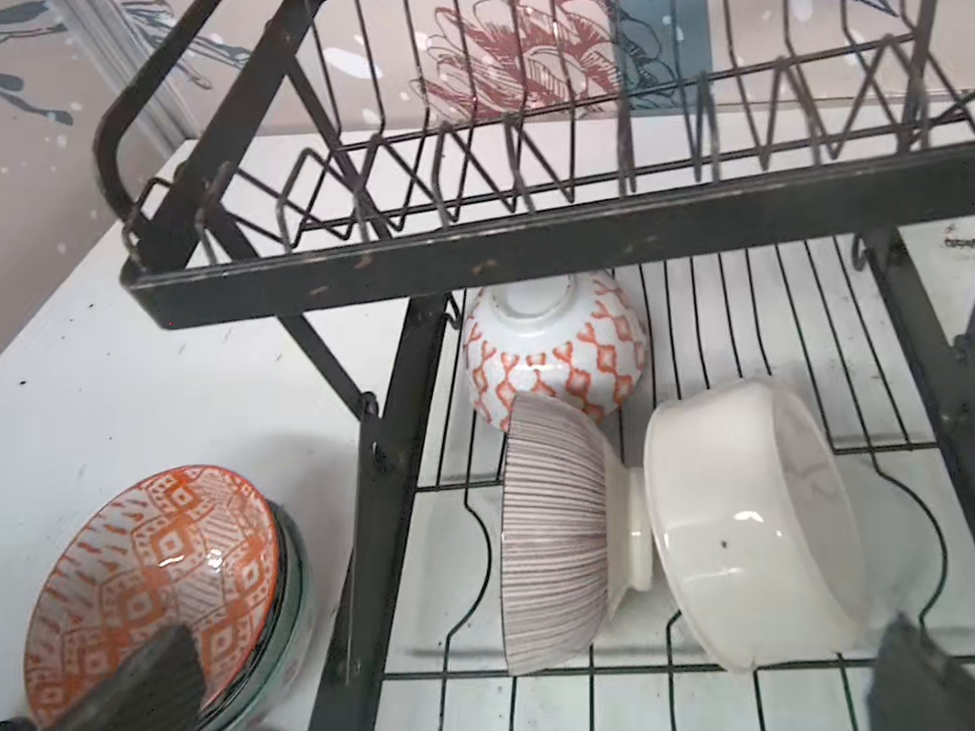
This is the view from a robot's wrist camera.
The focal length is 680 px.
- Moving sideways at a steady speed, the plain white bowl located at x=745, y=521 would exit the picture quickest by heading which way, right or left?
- Right
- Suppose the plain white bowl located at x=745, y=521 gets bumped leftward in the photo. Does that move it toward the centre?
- Yes
